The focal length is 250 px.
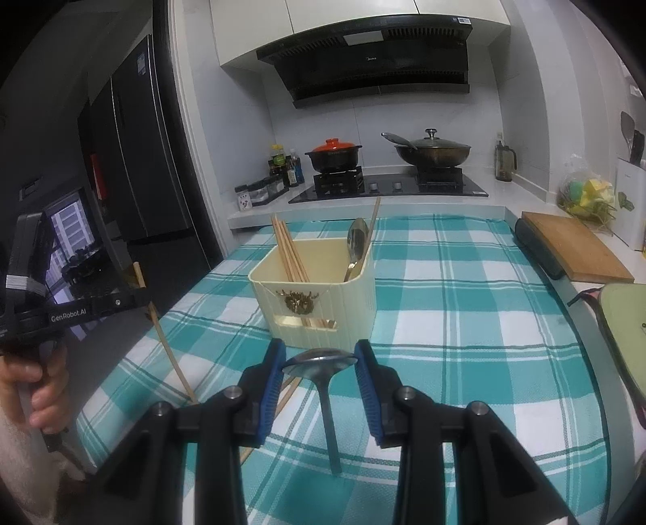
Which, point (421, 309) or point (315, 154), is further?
point (315, 154)

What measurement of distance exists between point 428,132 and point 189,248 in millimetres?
1168

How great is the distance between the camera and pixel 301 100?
1025 mm

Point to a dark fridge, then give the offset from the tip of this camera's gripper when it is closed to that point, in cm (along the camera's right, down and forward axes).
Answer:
(133, 162), offset (-94.3, -63.4, 76.9)

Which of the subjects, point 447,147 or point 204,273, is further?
point 204,273

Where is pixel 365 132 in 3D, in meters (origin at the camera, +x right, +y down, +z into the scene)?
(0.242, -0.763, 1.112)

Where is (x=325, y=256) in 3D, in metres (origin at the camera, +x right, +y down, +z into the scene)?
(0.011, -0.038, 0.413)

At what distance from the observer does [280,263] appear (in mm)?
412

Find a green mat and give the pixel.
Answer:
[622, 323]

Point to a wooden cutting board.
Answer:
(573, 250)

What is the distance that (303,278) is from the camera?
1.302 ft

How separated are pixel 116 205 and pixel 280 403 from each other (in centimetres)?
163.4

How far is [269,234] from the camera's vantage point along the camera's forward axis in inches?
33.28

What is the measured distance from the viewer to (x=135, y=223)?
3.791 feet

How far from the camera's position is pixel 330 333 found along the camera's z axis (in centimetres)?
33.5

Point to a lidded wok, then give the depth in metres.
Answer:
[432,152], 0.734 metres

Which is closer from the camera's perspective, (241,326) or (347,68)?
(241,326)

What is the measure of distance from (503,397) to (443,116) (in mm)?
1244

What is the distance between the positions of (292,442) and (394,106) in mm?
1352

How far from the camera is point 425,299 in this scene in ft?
1.354

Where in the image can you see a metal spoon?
(319, 362)

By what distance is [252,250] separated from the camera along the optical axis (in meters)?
0.752

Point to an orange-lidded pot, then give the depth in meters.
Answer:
(333, 156), 0.924 meters
